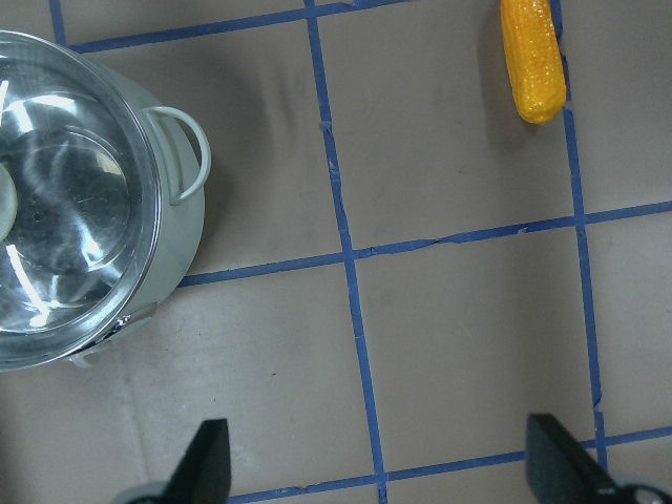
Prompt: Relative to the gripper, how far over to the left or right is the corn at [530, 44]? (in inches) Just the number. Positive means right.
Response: +6.3

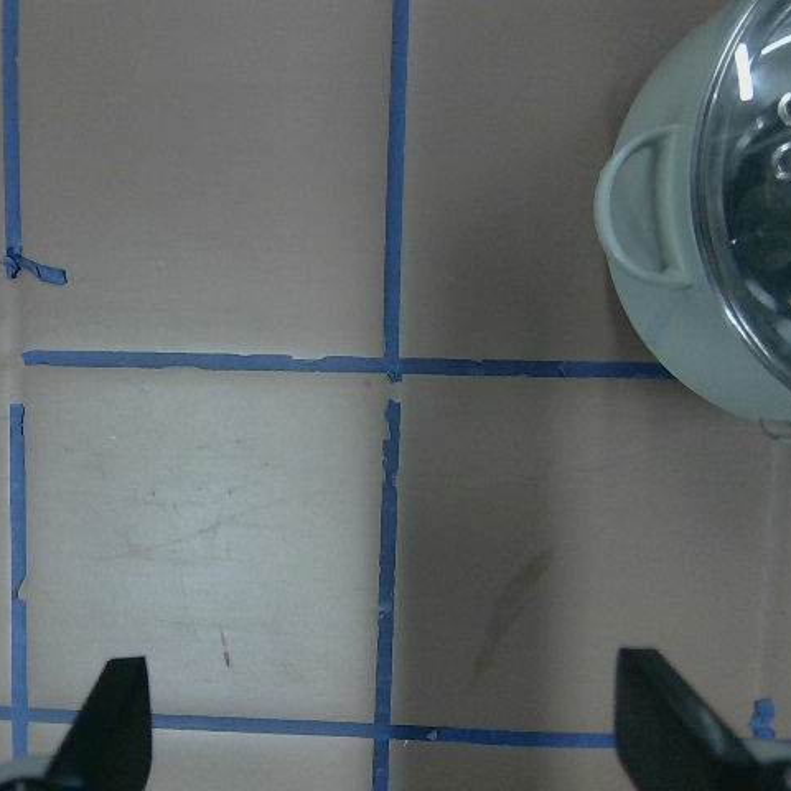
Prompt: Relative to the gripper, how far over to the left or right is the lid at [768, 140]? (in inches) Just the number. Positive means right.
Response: +7.5

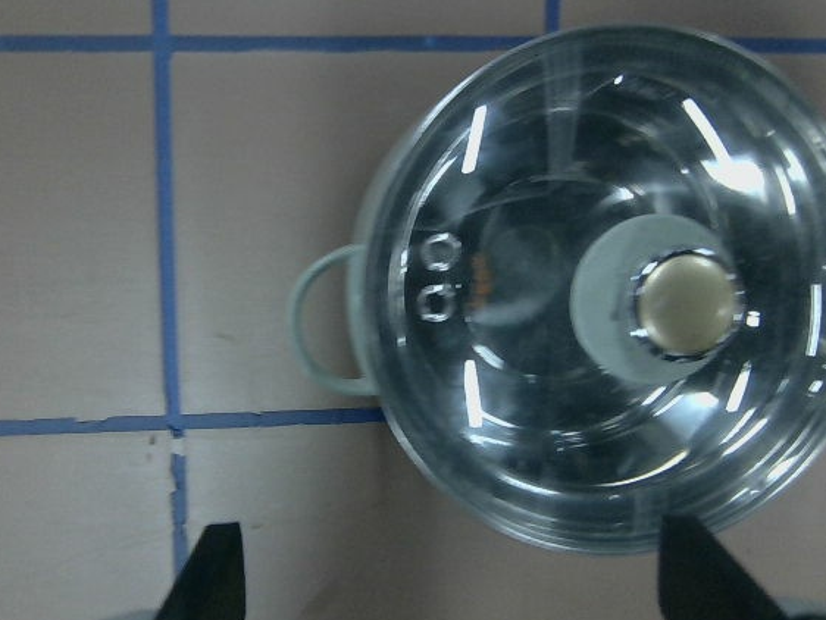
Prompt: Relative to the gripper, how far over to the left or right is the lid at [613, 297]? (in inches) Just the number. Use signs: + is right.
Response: +2.9

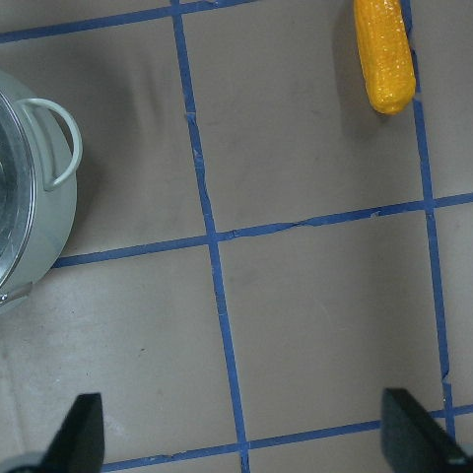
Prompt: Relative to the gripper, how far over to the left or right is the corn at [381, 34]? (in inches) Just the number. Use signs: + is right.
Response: +6.2

